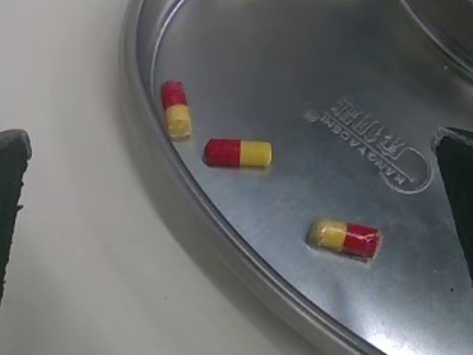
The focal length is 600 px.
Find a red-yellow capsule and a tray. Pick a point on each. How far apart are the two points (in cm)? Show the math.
Red-yellow capsule: pixel (173, 94), depth ≈ 18.6 cm
Tray: pixel (319, 32), depth ≈ 20.2 cm
Gap across the image ≈ 5.3 cm
Depth gap = 20.2 − 18.6 = 1.6 cm
Total distance = √(gap across the image² + depth gap²) = √(5.3² + 1.6²) = 5.5 cm
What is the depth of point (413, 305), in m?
0.15
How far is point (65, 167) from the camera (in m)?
0.18
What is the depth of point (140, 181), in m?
0.18
